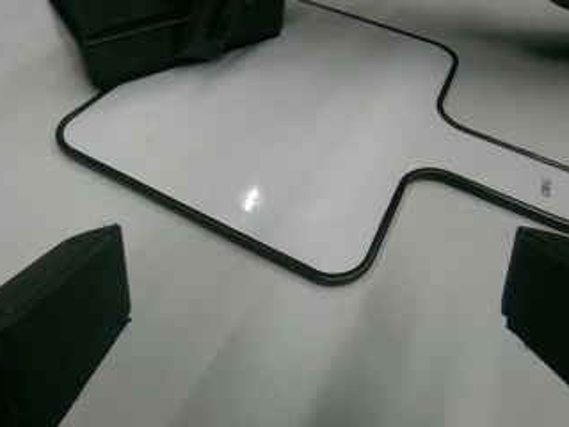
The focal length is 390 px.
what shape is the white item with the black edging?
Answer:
It's like a paddle, with a wide rounded-corner body that narrows to a handle-like strip on the right.
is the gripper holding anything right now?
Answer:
No, nothing between the fingers
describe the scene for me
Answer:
A white paddle-shaped board with a black rim lies on a pale surface, with a bright light reflection on it. A dark boxy object sits over its edge at the upper left, and another dark, blurry item is cut off at the top right. Two dark gripper fingers come in from the lower left and right.
Is point column 240, row 344 nearer the camera than the dark block near column 162, row 31 is? Yes or no?
Answer:
yes
